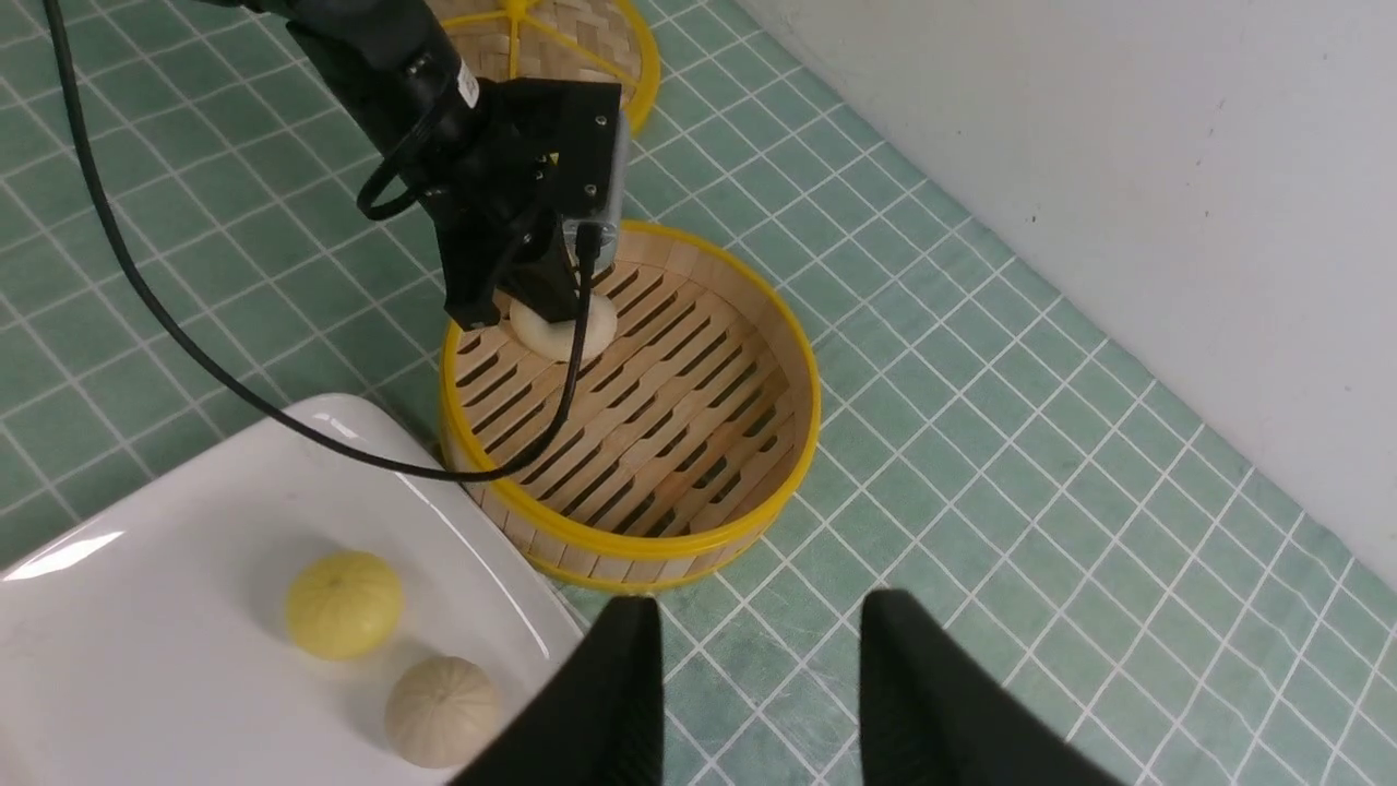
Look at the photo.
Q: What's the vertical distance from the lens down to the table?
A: 54.2 cm.
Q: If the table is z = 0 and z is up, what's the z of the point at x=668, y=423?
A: 2.5 cm.
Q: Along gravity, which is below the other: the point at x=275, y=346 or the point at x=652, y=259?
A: The point at x=275, y=346.
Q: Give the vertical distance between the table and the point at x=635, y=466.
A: 2.4 cm.
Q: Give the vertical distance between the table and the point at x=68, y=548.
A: 1.9 cm.
